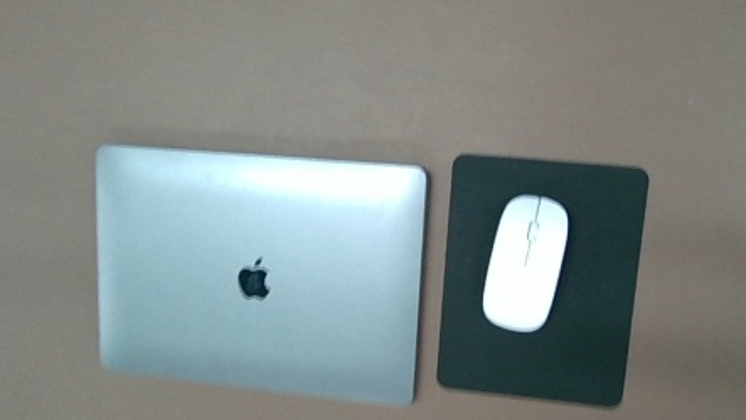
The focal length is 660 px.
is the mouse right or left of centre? right
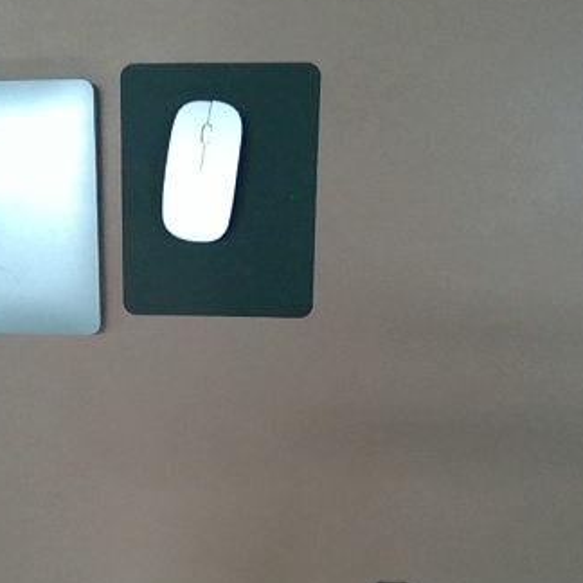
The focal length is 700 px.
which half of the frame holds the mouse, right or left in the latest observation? left
